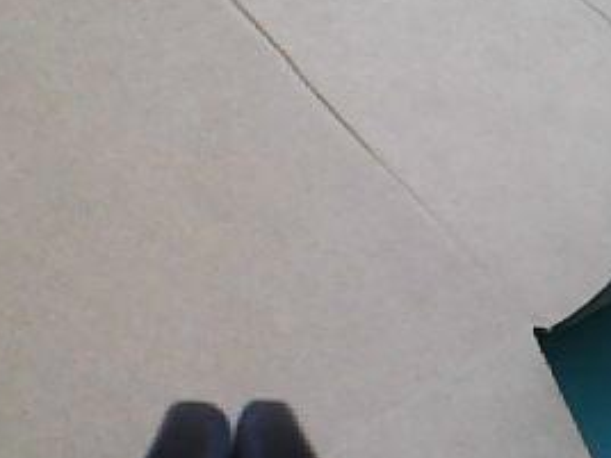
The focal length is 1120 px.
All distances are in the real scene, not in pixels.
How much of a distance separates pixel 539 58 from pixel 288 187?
0.309 feet

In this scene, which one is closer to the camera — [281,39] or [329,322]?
[329,322]

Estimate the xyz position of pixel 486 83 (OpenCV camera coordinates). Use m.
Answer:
(0.055, -0.045, 0.350)

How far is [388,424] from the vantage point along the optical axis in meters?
0.281

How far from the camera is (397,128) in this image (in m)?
0.338

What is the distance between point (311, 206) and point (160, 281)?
4.9 centimetres

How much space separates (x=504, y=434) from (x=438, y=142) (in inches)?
3.66

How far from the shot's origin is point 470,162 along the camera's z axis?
0.331 metres

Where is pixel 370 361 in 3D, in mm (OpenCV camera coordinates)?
(16, 34, 291)

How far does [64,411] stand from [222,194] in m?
0.078

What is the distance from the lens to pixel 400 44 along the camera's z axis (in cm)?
35.9

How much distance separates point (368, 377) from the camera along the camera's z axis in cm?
28.9

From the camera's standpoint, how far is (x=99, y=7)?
0.363m

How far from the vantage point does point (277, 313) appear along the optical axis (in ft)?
0.977

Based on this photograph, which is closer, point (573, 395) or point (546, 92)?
point (573, 395)

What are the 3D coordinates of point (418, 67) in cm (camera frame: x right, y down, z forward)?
(3.5, -5.1, 35.3)

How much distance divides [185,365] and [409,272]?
0.066 metres

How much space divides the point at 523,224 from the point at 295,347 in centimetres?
7.6

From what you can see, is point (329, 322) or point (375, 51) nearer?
point (329, 322)

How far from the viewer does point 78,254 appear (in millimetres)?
306

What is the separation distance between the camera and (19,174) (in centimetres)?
32.1
